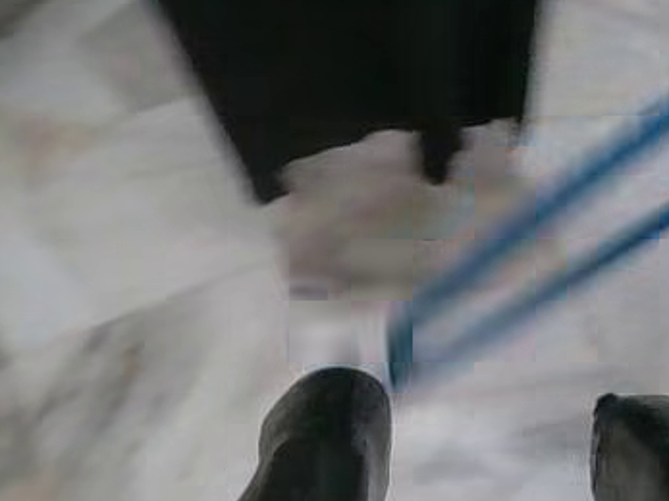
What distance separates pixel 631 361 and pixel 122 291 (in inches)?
23.55

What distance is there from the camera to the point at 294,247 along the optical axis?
0.951 metres

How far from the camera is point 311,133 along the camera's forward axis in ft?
2.709

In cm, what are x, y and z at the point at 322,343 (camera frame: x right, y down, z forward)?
(-1.2, 10.5, 87.8)

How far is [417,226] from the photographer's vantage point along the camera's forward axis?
36.25 inches

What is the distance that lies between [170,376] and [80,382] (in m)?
0.111

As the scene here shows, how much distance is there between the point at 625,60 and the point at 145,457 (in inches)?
28.88

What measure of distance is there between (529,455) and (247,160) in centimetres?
42.0

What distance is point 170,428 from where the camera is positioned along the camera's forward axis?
0.875m

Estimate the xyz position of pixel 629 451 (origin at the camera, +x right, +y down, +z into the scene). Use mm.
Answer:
(32, 22, 82)

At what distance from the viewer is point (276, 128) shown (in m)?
0.811

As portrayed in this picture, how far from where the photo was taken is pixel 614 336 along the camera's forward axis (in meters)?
0.804

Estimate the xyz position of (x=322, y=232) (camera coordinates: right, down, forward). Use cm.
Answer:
(-1.3, -2.0, 95.1)

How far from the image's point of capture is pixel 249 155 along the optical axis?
83.8 cm

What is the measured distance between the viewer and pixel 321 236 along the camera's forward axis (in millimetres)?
949

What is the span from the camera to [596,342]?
2.644 feet

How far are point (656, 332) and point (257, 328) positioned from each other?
44.0cm

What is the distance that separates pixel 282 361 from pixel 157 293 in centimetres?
18.9
